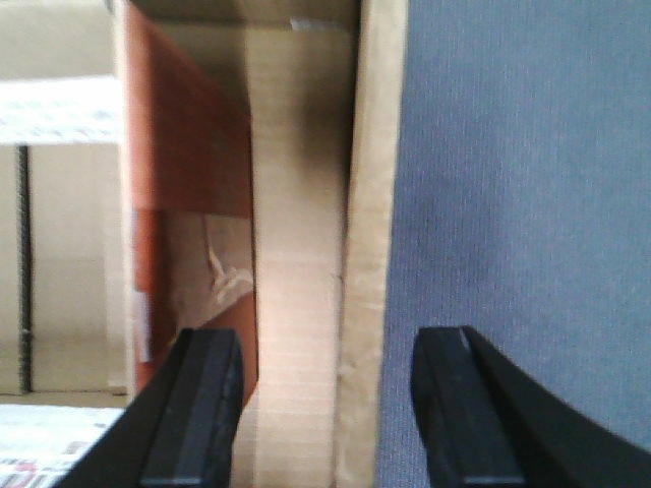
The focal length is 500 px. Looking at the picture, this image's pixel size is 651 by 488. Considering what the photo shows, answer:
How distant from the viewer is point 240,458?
256 millimetres

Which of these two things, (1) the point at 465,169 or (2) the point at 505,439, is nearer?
(2) the point at 505,439

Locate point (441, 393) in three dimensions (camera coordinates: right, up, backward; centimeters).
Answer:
(1.9, -2.8, -8.4)

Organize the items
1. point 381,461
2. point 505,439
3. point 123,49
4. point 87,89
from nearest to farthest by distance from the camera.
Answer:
point 505,439
point 123,49
point 87,89
point 381,461

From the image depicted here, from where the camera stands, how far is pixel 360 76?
102mm

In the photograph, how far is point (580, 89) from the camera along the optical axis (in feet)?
0.855

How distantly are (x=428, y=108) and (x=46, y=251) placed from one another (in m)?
0.213

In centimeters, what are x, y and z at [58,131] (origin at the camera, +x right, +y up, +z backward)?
(-12.5, 4.5, -23.7)

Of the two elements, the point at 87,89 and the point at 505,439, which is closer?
the point at 505,439

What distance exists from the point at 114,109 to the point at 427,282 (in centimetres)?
16.7

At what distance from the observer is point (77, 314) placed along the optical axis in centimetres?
26.4

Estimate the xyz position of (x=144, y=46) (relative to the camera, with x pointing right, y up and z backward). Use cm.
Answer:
(-4.1, 4.1, -11.5)

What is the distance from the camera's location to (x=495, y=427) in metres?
0.076

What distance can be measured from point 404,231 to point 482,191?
47 millimetres

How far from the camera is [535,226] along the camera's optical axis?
260 mm

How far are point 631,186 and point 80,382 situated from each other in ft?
0.986

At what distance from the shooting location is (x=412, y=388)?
10.6 centimetres

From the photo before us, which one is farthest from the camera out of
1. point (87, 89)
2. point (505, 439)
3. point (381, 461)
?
point (381, 461)

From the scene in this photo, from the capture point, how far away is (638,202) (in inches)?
10.44

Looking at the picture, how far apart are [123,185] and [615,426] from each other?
26.4 cm

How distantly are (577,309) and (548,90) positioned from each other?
114 mm

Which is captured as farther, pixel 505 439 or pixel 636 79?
pixel 636 79

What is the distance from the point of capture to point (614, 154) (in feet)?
0.854
